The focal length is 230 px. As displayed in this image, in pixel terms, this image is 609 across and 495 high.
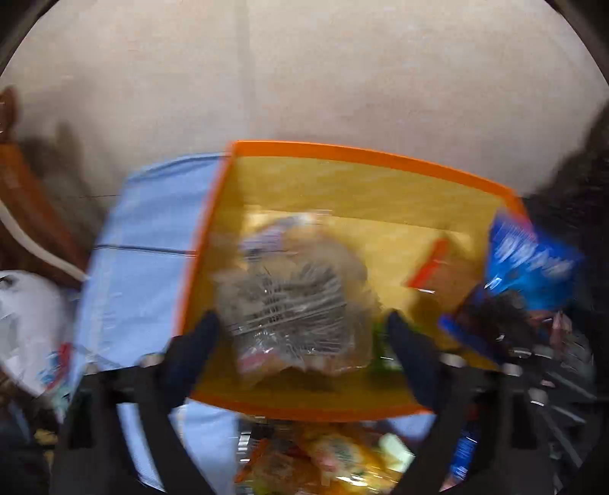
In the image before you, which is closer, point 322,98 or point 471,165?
point 322,98

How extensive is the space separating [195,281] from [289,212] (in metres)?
0.169

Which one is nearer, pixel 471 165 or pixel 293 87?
pixel 293 87

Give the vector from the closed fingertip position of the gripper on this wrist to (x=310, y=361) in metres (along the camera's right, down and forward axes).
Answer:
(0.005, 0.033, 0.003)

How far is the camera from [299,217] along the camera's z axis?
25.3 centimetres

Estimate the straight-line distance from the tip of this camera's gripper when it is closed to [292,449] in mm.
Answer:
131

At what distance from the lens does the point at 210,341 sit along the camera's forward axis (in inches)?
3.71

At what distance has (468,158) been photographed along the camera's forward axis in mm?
257

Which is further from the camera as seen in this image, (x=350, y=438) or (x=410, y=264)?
(x=410, y=264)

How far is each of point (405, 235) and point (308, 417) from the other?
0.247m

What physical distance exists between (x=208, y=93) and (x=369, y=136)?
0.201m

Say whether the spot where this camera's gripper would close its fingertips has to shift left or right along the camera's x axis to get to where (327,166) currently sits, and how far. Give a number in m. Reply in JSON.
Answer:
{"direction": "right", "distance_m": 0.025}

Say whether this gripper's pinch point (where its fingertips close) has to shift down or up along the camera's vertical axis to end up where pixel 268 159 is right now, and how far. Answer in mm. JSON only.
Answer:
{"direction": "up", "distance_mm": 123}

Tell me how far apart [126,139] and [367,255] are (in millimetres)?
392

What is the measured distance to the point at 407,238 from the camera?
0.284 meters

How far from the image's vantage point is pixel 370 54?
161 millimetres

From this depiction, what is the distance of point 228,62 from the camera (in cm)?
17.5

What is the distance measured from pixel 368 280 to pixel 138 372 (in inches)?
9.48

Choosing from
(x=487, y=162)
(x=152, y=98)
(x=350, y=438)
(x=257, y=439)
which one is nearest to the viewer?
(x=350, y=438)

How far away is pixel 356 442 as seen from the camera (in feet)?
0.417

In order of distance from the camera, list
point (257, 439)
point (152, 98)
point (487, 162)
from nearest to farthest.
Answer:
point (257, 439), point (152, 98), point (487, 162)

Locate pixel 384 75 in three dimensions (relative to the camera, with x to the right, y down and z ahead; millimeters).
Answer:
(84, -180, 180)

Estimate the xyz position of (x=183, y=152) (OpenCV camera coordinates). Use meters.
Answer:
(-0.178, -0.148, 0.296)

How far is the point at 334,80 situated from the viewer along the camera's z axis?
0.195m

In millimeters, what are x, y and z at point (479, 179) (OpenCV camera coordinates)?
(201, -81, 201)

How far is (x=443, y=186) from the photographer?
8.81 inches

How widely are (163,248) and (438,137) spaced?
38.5 cm
